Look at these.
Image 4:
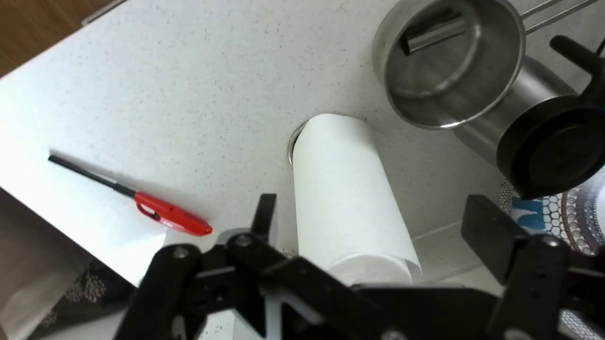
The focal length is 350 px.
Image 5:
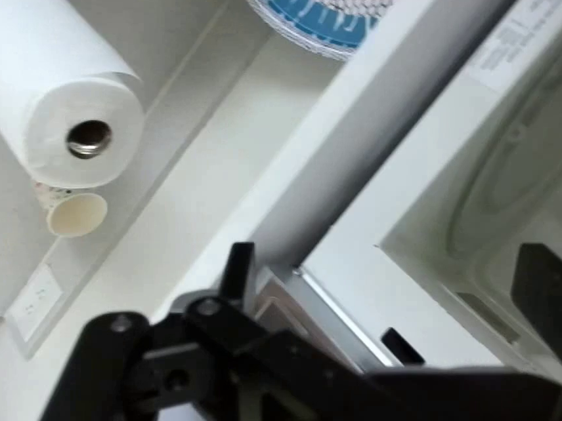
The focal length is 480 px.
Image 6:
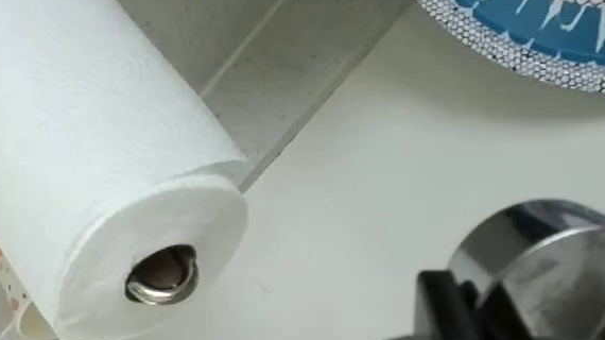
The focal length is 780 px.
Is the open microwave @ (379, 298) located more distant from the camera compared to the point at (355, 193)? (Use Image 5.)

Nope.

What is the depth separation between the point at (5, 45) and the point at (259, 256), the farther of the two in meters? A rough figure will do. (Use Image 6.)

I'd say 0.33 meters.

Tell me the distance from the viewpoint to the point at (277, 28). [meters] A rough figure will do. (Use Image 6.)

Somewhere near 0.76 meters.

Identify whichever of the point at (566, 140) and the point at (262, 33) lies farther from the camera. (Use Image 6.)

I'd go with the point at (262, 33).

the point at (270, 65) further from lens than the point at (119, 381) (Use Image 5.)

Yep.

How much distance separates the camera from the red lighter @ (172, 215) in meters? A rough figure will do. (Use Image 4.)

Depth: 0.62 meters.

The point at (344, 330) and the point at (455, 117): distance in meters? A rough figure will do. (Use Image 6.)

Close to 0.21 meters.

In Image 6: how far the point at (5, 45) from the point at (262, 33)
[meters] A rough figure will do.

Best guess: 0.39 meters.

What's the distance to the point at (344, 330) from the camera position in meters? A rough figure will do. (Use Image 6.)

That's 0.68 meters.

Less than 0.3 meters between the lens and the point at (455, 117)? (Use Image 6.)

Nope.

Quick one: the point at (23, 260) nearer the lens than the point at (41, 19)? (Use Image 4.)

Yep.

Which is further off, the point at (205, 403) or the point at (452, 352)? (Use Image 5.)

I think the point at (452, 352).

